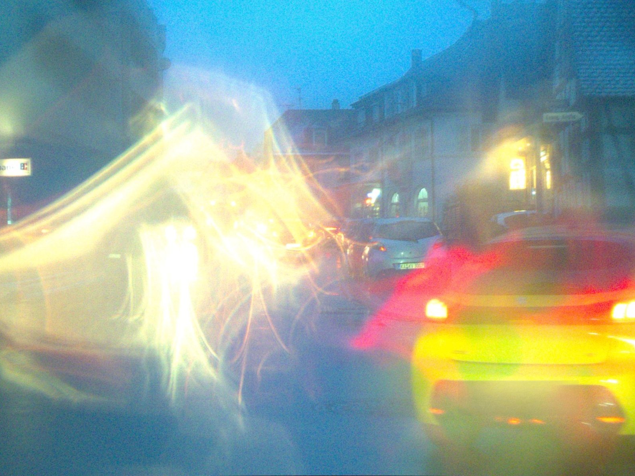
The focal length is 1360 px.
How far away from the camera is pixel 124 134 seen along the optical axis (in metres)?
49.6

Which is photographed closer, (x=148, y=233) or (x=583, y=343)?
(x=583, y=343)

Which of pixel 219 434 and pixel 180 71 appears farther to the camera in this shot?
pixel 180 71

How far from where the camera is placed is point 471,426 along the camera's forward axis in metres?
7.65

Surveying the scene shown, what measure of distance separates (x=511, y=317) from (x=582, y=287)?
1.45 ft

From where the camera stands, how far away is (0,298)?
2688 cm

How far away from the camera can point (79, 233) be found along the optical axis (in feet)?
159

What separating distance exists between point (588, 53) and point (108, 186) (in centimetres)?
2640

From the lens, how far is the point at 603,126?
80.6 feet

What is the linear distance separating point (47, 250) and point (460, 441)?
108ft

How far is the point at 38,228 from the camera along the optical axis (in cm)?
3959

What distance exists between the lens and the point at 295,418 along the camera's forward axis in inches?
408

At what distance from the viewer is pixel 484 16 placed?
2466 cm

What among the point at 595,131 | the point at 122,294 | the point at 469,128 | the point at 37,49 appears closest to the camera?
the point at 595,131

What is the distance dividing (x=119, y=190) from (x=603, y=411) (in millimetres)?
45447

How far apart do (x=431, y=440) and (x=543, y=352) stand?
2.81 feet

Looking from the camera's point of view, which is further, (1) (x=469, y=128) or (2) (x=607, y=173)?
(1) (x=469, y=128)

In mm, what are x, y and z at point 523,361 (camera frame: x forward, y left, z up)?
(7574, -1149, -686)

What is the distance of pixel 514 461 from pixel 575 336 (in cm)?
76

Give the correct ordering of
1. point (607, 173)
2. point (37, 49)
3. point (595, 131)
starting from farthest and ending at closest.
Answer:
1. point (37, 49)
2. point (607, 173)
3. point (595, 131)

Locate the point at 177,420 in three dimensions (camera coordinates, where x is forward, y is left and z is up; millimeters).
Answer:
(10077, 1036, -1340)

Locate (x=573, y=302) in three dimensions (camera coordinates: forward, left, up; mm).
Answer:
(7548, -1423, -359)

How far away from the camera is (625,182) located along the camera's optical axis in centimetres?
2864
